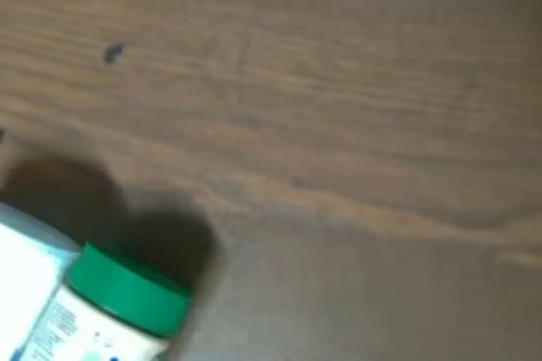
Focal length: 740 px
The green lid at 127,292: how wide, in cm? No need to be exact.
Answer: I'd estimate 3 cm.
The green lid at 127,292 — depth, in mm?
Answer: 375 mm, roughly.
